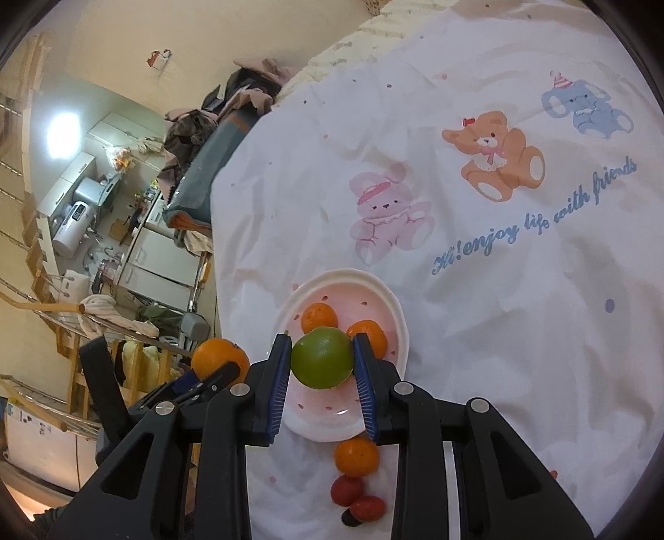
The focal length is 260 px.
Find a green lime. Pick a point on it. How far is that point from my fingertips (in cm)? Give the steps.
Where the fingertips would meet: pixel (323, 347), depth: about 12.9 cm
Green lime: pixel (321, 359), depth: about 11.3 cm
Ahead = object depth - fingertip depth = 11.3 - 12.9 = -1.6 cm
Right of the fingertips: about -0.1 cm
Down from the fingertips: about 0.1 cm
Straight-line distance = sqrt(ahead^2 + right^2 + down^2) = sqrt((-1.6)^2 + (-0.1)^2 + 0.1^2) = 1.6 cm
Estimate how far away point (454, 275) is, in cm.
21.2
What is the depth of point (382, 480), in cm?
18.3
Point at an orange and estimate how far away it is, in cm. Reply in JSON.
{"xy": [356, 456], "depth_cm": 19.0}
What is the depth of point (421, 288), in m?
0.240
